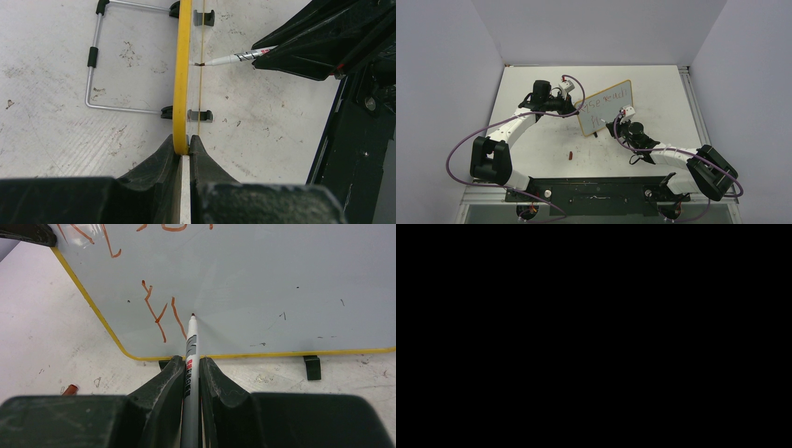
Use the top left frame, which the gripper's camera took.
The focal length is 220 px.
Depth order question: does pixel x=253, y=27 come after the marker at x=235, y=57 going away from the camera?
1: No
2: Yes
2
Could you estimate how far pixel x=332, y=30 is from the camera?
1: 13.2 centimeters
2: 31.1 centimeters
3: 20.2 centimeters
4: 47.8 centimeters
3
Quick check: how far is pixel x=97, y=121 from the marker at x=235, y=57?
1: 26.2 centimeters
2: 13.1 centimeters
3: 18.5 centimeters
3
